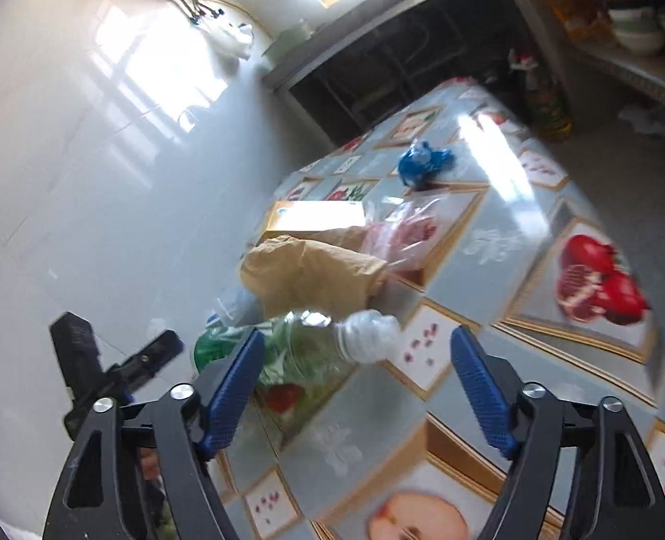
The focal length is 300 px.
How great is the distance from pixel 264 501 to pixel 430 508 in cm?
15.5

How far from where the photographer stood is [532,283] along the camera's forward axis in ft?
0.56

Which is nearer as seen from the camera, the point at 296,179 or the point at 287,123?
the point at 296,179

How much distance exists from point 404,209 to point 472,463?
275mm

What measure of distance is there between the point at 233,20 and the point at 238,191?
1003 millimetres

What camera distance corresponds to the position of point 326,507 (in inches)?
6.66

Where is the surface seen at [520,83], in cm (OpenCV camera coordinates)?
(63.0, -63.9, 72.1)

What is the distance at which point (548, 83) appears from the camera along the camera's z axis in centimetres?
64.2

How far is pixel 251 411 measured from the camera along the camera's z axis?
0.29m

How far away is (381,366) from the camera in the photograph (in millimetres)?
225

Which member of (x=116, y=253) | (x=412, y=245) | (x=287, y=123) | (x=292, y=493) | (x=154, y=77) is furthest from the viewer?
(x=287, y=123)

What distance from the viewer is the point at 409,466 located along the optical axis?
157 millimetres

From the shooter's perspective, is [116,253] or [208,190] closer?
[116,253]

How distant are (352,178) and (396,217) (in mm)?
192

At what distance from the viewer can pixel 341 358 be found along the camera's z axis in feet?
0.71

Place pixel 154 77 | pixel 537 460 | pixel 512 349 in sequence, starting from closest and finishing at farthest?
pixel 537 460
pixel 512 349
pixel 154 77

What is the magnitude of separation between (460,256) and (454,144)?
7.94 inches

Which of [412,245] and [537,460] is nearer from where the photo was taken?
[537,460]

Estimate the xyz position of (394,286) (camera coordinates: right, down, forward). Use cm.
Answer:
(5.7, 1.6, 27.1)

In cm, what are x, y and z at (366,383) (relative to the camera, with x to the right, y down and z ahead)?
(2.6, 9.0, 22.4)

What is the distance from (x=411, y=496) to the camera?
0.14 meters

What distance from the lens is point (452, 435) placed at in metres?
0.15

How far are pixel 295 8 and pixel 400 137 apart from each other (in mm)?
1324
